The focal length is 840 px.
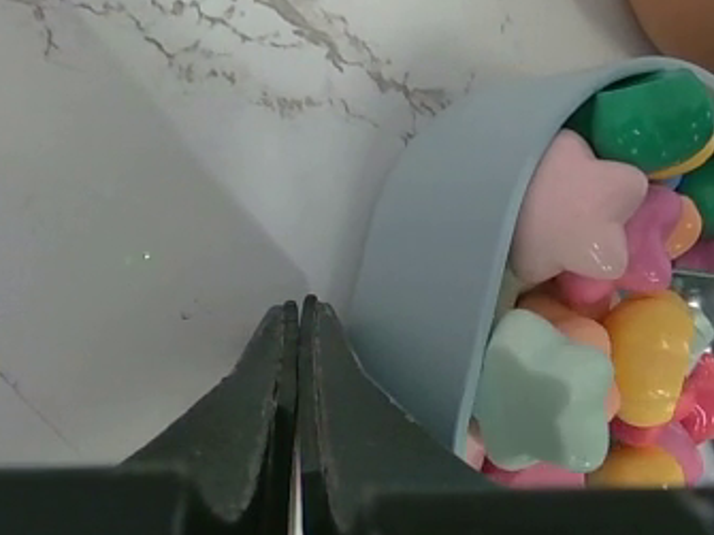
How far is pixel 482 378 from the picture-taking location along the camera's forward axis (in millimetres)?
133

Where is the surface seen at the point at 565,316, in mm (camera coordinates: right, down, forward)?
(35, 8, 143)

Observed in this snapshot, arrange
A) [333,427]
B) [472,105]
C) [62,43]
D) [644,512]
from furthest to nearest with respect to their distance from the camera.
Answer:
[472,105] > [62,43] > [333,427] > [644,512]

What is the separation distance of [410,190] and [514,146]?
0.079 feet

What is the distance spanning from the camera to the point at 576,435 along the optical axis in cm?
12.8

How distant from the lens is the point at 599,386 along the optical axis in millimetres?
132

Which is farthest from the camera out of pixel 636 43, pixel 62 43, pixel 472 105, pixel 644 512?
pixel 636 43

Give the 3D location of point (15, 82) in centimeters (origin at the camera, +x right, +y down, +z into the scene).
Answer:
(-5.2, -2.8, 12.4)

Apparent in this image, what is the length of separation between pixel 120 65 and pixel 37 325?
44mm

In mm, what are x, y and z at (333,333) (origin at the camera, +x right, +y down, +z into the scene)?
(-4, 10, 126)

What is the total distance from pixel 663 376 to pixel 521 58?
73mm

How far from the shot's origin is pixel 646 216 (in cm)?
14.2

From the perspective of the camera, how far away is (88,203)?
0.433ft

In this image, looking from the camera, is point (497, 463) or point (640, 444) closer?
point (497, 463)

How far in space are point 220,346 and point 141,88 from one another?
0.152ft

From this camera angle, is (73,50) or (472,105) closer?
(73,50)

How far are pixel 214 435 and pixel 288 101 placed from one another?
0.258 ft

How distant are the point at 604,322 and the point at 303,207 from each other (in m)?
0.057

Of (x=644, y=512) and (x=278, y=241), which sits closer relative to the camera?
(x=644, y=512)

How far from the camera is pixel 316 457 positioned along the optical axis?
0.272 ft

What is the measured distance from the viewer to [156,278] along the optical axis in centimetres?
14.0

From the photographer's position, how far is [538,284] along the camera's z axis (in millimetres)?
144

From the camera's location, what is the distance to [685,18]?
0.181m
